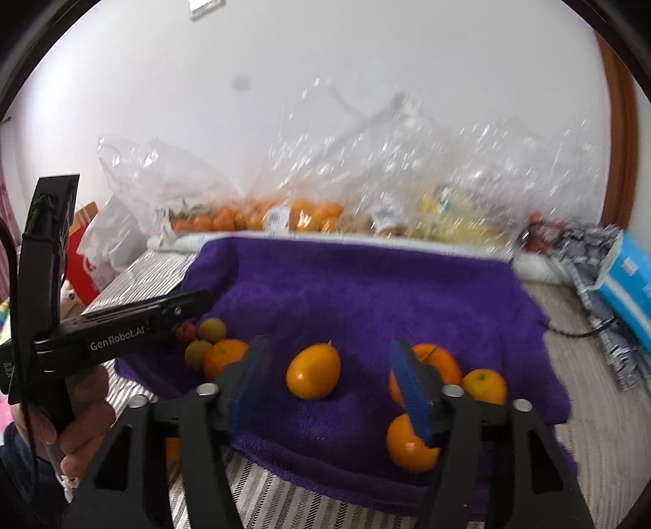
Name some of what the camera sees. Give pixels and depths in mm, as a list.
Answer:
- oval orange fruit [313,377]: 144 mm

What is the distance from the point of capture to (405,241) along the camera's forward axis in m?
0.263

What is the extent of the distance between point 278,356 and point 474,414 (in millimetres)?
156

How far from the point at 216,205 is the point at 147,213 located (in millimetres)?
141

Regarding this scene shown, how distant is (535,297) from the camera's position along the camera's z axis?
207 millimetres

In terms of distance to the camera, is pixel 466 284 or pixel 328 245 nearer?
pixel 466 284

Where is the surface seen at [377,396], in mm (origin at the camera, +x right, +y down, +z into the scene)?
(31, 79, 152)

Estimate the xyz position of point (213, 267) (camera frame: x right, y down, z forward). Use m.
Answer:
(-0.135, -0.011, 0.266)

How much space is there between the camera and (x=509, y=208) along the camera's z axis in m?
0.205

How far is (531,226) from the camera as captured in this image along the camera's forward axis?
22.4 cm

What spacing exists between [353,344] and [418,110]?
34.6 centimetres

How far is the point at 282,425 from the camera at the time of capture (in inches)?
5.50

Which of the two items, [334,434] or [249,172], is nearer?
[334,434]

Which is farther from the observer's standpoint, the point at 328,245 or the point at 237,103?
the point at 237,103

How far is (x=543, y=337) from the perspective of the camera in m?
0.126

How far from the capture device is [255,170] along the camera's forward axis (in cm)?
42.3

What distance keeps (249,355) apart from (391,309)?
0.149m

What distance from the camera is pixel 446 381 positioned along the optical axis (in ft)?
0.385
